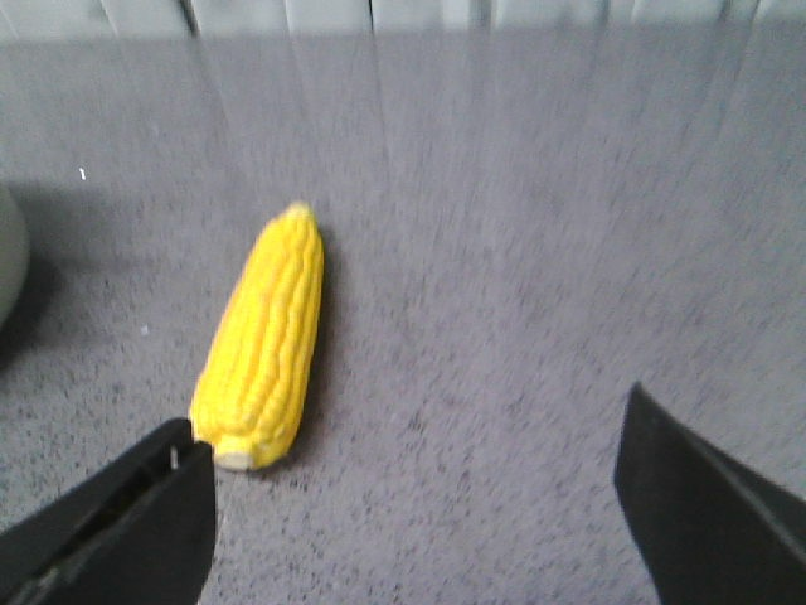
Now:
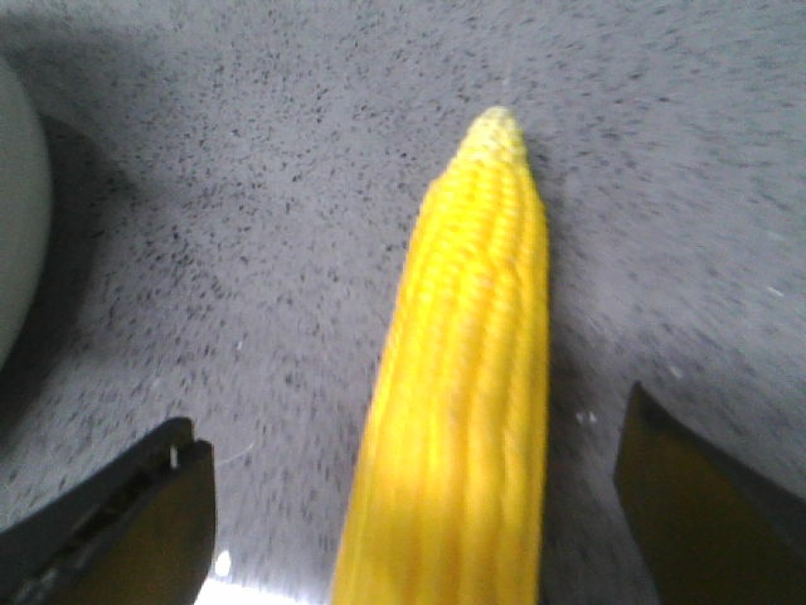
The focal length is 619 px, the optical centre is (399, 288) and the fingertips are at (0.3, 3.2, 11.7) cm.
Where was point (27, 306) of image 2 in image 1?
[4, 321]
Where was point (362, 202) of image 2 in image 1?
[227, 261]
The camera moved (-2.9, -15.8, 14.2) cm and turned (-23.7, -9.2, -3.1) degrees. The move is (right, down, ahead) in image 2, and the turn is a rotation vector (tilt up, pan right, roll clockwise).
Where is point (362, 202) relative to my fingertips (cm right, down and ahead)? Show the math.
In image 1: (227, 261)
Lens distortion: small
Without the rotation = (227, 261) rotated by (23.7, 9.2, 3.1) degrees = (328, -19)
Shift in y = -19 - 202 = -221 px
Pixels from centre = -19 - 288 = -307 px
Depth = (focal length * move down - pixels from centre * move ahead) / shift = (619 * (-15.8) - (-307) * 14.2) / (-221) = (-9780.2 - (-4359.4)) / (-221) = -5420.8 / (-221) = 24.5 cm
Right of the camera = (x - centre x) * depth / focal length = (362 - 399) * 24.5 / 619 = -1.5 cm
Down from the camera = (y - centre y) * depth / focal length = (202 - 288) * 24.5 / 619 = -3.4 cm
Offset = (right, down, depth) - fingertips = (-1.5, -3.4, 24.5) - (0.3, 3.2, 11.7) = (-1.8, -6.6, 12.8) cm
Would the fingertips close on that exact spot? no
